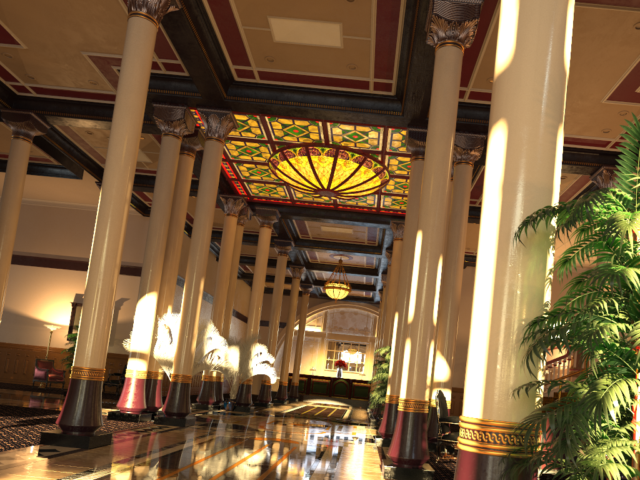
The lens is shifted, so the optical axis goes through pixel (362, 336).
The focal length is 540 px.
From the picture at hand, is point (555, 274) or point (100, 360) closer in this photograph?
point (100, 360)

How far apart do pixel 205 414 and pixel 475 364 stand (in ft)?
38.2

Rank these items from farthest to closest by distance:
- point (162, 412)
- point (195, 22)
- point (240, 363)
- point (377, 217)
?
point (377, 217), point (240, 363), point (162, 412), point (195, 22)

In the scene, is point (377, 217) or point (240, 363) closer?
point (240, 363)

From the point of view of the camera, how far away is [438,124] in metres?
6.70

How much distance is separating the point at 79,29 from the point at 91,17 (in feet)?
1.56

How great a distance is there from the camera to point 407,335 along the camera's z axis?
6560 millimetres

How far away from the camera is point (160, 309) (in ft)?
35.3

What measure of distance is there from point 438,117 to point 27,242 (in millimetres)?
17192

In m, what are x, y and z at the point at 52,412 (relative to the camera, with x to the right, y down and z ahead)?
(-5.70, 1.39, 10.03)

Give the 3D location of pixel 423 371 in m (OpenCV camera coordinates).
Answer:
(0.72, 0.41, 6.41)

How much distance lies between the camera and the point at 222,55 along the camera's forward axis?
892 cm

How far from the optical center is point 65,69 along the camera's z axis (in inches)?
389

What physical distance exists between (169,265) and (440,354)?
18.5 feet

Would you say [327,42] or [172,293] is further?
[172,293]

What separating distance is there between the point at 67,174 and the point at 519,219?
15.8 meters

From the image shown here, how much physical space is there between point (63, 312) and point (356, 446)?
13.9 m

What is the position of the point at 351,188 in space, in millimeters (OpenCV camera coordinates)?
(-316, -3522, 12899)

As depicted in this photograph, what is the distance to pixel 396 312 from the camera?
10.0 metres

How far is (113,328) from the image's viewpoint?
1833 centimetres

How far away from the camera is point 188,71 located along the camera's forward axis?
898 centimetres

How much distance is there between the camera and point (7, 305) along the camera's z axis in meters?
18.4

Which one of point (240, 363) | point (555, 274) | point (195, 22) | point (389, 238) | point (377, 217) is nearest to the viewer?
point (195, 22)
